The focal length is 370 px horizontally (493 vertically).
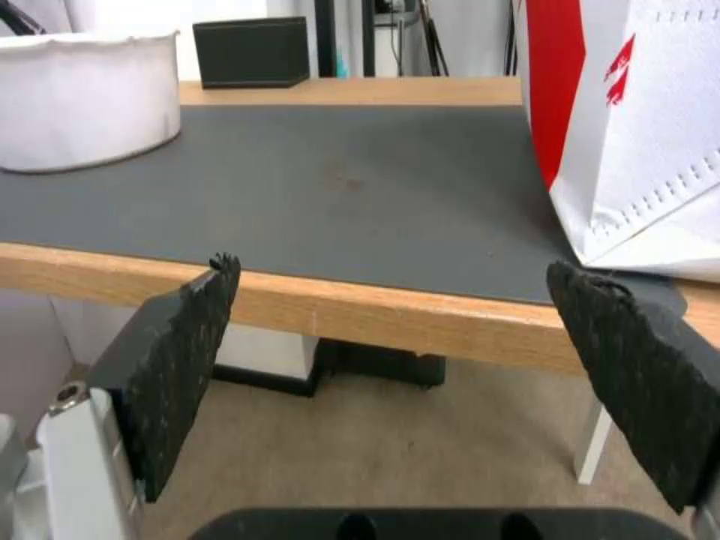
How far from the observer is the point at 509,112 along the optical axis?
1.664ft

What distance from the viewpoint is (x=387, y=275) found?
22.5 centimetres

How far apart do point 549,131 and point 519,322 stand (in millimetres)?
95

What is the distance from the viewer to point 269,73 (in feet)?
2.41

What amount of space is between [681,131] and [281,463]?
1061 mm

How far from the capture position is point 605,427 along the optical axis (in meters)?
0.89

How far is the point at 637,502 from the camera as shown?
0.92 meters

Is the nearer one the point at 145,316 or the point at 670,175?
the point at 145,316

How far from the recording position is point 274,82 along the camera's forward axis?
739mm

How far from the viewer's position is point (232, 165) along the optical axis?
390mm

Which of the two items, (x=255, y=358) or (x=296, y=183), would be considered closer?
(x=296, y=183)

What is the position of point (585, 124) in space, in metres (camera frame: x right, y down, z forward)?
(0.120, -0.056, 0.195)

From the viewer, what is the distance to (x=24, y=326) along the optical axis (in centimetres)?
113.7

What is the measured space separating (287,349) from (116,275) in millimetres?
957

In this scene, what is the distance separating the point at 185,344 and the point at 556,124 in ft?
0.71

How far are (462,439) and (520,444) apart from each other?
0.543 ft

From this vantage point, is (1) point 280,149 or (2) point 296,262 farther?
(1) point 280,149

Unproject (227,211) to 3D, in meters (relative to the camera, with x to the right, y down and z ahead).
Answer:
(-0.110, -0.033, 0.306)

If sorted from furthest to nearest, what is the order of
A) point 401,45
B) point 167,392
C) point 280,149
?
point 401,45 > point 280,149 > point 167,392

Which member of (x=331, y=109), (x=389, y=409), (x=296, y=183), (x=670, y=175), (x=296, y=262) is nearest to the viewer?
(x=670, y=175)

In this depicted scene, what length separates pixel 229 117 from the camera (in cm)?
56.1

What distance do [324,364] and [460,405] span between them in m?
0.46

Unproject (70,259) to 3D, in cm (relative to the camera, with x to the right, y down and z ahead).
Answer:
(-20.7, -0.2, 26.2)
